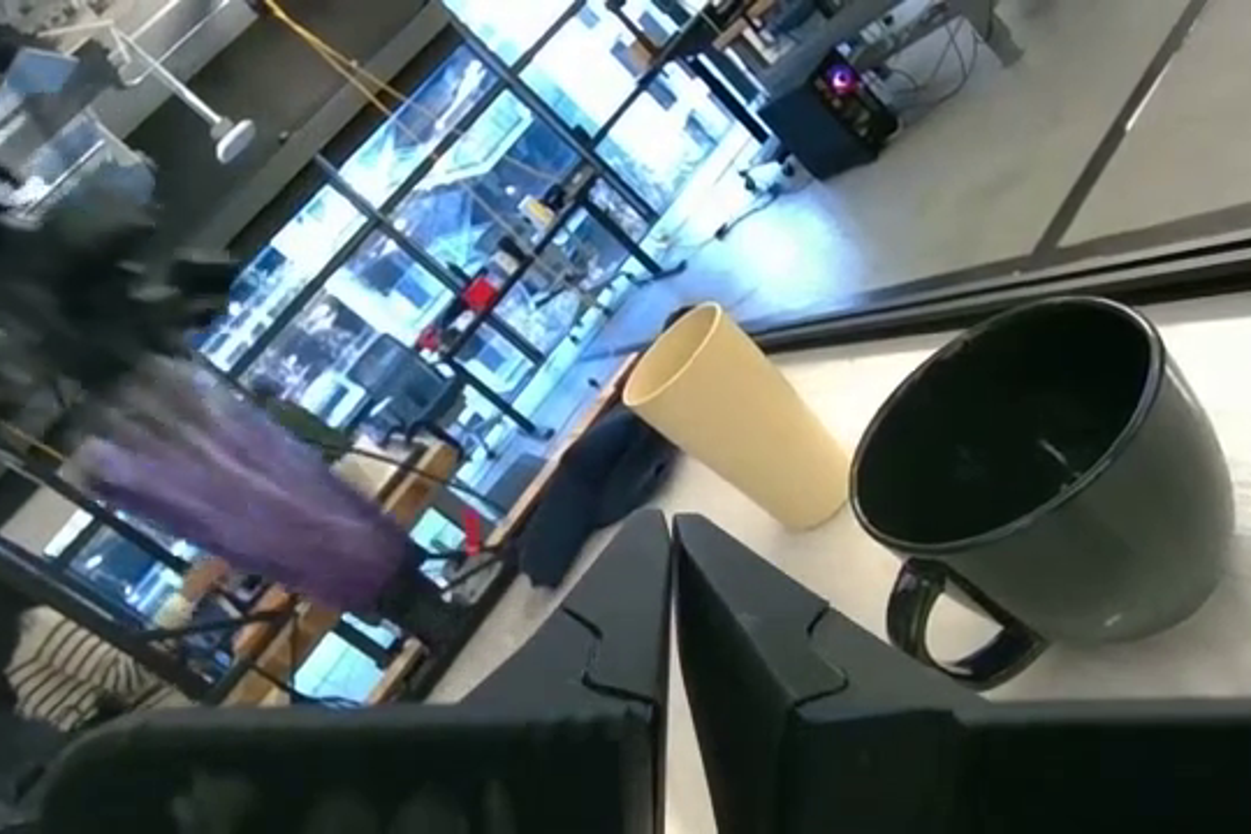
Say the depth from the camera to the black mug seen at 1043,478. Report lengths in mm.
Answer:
About 295 mm from the camera.
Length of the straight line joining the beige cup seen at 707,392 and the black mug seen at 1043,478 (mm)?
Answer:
167 mm
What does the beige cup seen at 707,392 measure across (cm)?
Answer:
Close to 6.6 cm.
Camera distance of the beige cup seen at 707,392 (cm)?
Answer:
It's roughly 40.6 cm from the lens.
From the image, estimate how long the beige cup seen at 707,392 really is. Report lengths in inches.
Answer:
I'd guess 5.7 in.
